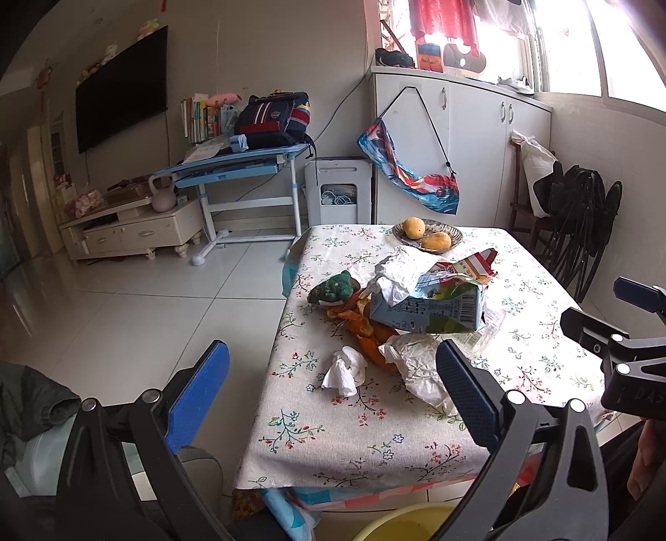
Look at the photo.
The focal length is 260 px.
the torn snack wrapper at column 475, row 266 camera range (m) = 0.280
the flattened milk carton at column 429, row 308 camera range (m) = 0.236
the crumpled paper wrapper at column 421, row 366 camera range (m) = 0.212
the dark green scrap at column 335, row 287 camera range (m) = 0.325
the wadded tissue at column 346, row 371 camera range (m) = 0.239
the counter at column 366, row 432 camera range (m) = 0.195
